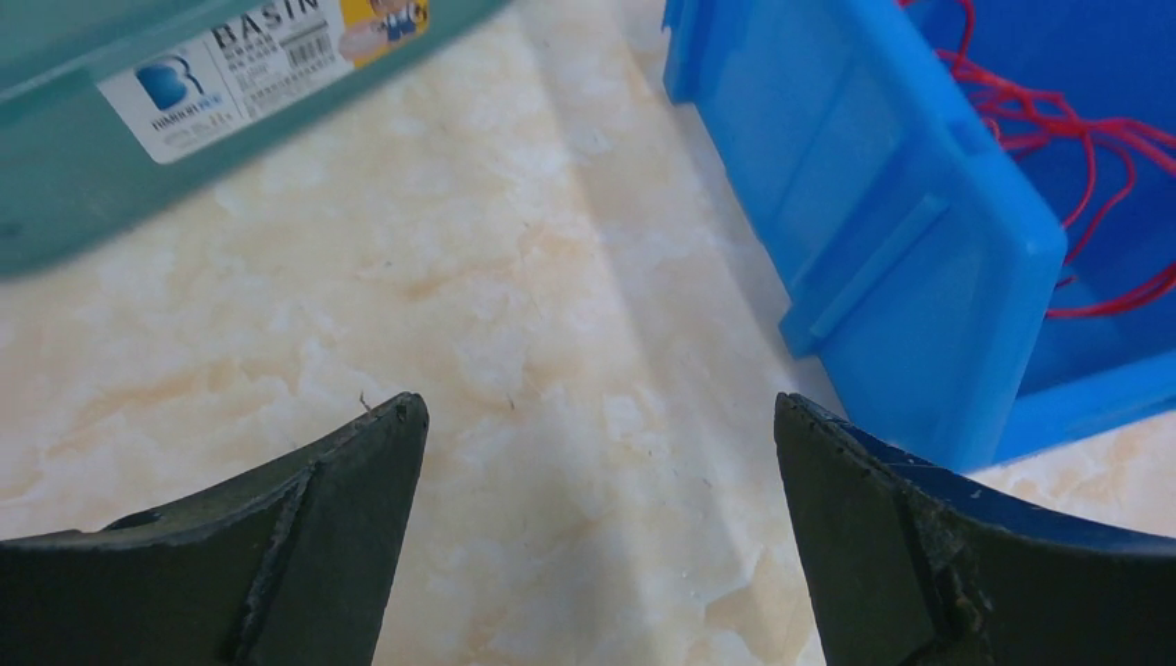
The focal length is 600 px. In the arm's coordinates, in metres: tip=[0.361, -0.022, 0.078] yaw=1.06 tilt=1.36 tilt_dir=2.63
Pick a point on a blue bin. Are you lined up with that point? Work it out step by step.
Blue bin: pixel (909, 228)
Where the gripper would land if lowered straight down: (594, 478)
Error right in the image ~ 0.078 m
Error up in the image ~ 0.040 m
Image right, in the arm's axes = (cos(yaw), sin(yaw)) = (cos(1.06), sin(1.06)) = (0.489, 0.872)
Image up, in the arm's axes = (-sin(yaw), cos(yaw)) = (-0.872, 0.489)
Move = error right * image right + error up * image up = 0.078 * (0.489, 0.872) + 0.040 * (-0.872, 0.489) = (0.003, 0.088) m
New position = tip + move = (0.361, -0.022) + (0.003, 0.088) = (0.364, 0.066) m
Distance to move = sqrt(0.003**2 + 0.088**2) = 0.088 m
Lined up (within 0.02 m)? 0.088 >= 0.02, so no
